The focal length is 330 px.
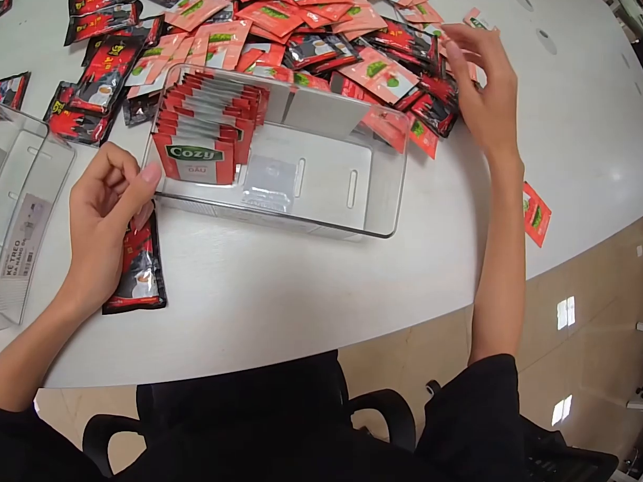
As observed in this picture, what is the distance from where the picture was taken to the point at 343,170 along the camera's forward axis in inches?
12.92

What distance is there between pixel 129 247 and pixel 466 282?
0.367 m

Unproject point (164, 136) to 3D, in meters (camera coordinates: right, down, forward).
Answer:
(-0.121, -0.080, 0.221)

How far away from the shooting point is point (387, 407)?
1.833 feet

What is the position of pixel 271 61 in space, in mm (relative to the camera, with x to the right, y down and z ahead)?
(-49, -182, 292)

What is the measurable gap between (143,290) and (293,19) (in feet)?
1.069

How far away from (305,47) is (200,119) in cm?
16.2

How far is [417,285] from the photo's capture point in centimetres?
34.0

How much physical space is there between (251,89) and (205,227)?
0.430 ft

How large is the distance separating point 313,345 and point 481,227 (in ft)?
0.806

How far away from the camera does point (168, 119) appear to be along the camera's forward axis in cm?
21.8

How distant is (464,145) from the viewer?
1.211 feet

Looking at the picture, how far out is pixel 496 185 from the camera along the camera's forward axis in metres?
0.306

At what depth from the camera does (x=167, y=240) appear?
0.902 ft

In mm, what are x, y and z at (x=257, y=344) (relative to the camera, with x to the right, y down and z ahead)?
(-59, 98, 292)

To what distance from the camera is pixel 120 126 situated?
0.271 m

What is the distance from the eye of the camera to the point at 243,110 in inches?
9.35

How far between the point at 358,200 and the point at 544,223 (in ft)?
0.989
